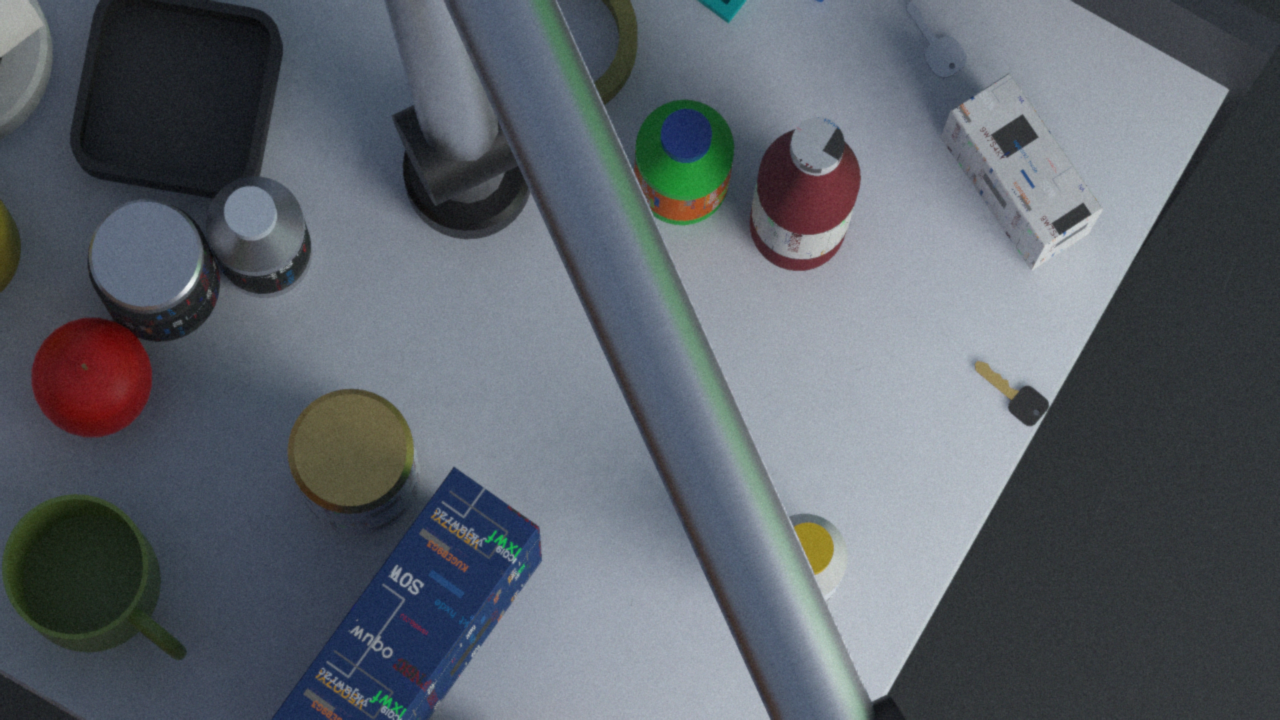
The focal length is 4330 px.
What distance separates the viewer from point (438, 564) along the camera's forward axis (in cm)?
246.6

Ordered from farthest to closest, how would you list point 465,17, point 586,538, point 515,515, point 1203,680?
point 1203,680
point 586,538
point 515,515
point 465,17

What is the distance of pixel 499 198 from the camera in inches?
103.67

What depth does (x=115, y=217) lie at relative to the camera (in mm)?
2561

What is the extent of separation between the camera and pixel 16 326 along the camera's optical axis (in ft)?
8.70

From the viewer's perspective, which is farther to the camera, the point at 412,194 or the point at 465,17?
the point at 412,194

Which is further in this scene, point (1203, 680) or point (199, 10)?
point (1203, 680)

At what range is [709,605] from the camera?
103.51 inches

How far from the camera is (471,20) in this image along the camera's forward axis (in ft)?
6.30

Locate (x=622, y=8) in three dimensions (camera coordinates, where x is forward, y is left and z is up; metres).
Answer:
(2.665, 0.011, 0.216)

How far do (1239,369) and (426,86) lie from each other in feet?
3.58

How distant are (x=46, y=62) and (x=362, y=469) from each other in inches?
13.41

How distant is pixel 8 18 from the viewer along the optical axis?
2.54 metres

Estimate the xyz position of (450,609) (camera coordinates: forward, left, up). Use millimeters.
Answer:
(2461, 108, -142)

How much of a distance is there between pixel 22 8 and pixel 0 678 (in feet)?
2.81

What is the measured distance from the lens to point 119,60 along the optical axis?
267.7 cm

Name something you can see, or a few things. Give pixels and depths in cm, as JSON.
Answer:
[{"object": "key", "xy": [1019, 399], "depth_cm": 264.9}, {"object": "bottle", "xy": [804, 196], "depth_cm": 249.8}]

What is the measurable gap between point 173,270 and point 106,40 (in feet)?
0.65
